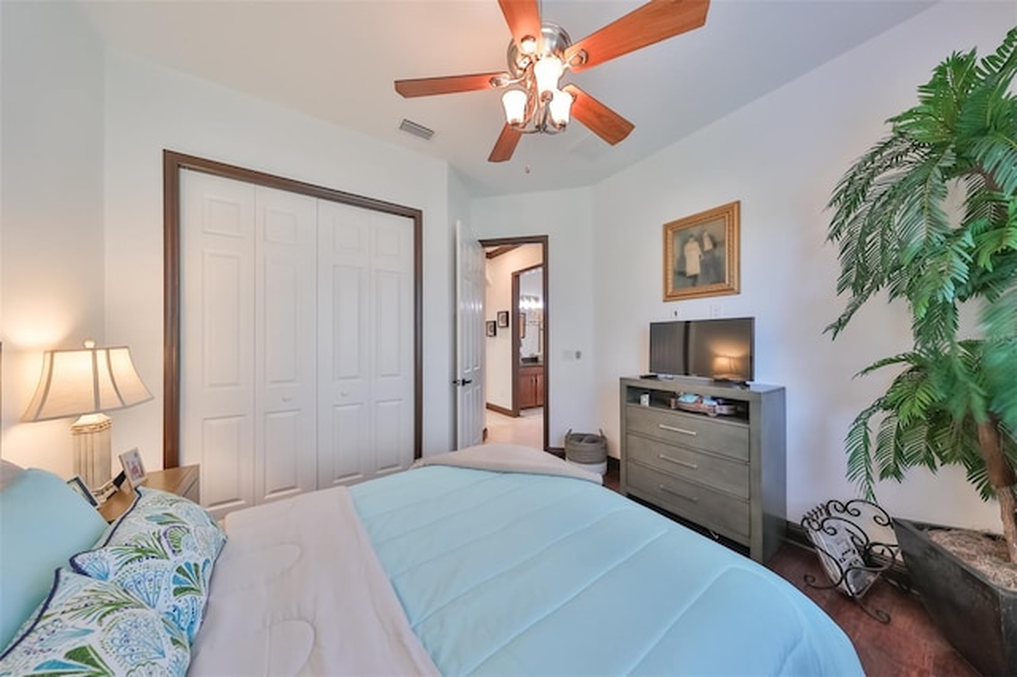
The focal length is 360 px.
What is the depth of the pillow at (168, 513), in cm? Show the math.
Endpoints: (104, 534), (225, 536)
True size ≈ 33.7 cm
Apparent size = √((225 - 104)² + (536 - 534)²) = 121 px
Depth = focal length · true size / apparent size = 360 · 33.7 / 121 = 100.3 cm
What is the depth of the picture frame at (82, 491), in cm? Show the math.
Endpoints: (70, 478), (98, 505)
True size ≈ 12.7 cm
Apparent size = √((98 - 70)² + (505 - 478)²) = 39 px
Depth = focal length · true size / apparent size = 360 · 12.7 / 39 = 117.2 cm
